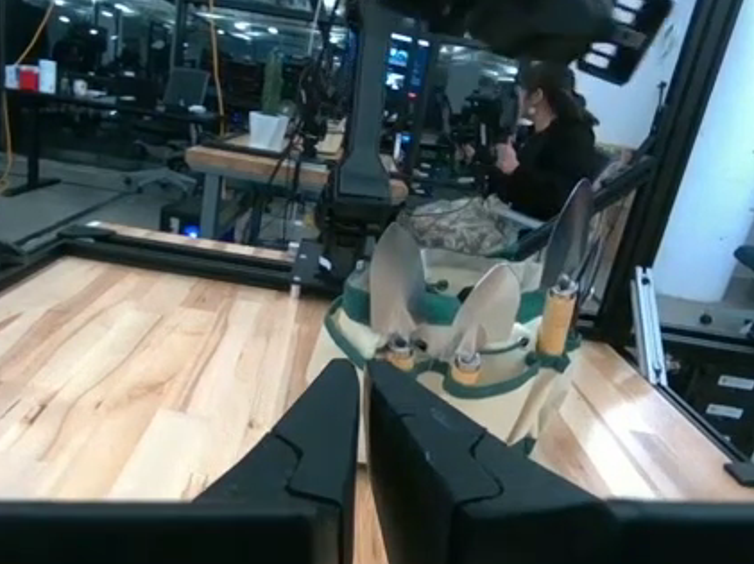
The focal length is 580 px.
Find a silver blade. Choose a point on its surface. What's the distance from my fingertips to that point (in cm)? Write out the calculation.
Where the fingertips would meet: at (364, 390), depth ~ 11.0 cm
Silver blade: at (396, 264), depth ~ 36.3 cm
Forward = object depth - fingertip depth = 36.3 - 11.0 = 25.3 cm
Right of the fingertips ~ 4.4 cm
Down from the fingertips ~ -3.5 cm
Total distance = sqrt(forward**2 + right**2 + down**2) = sqrt(25.3**2 + 4.4**2 + (-3.5)**2) = 25.9 cm
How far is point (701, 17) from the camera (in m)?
0.659
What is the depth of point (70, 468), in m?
0.395
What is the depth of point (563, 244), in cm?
38.0
